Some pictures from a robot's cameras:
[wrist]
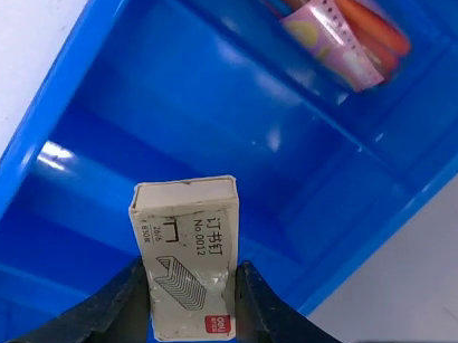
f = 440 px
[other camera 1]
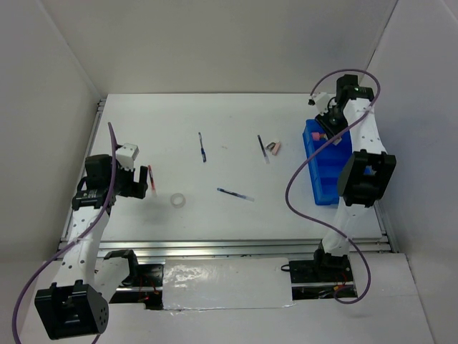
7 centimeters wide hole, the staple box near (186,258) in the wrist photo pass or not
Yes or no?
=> Yes
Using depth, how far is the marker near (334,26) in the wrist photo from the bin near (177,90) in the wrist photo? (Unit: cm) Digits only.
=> 9.5
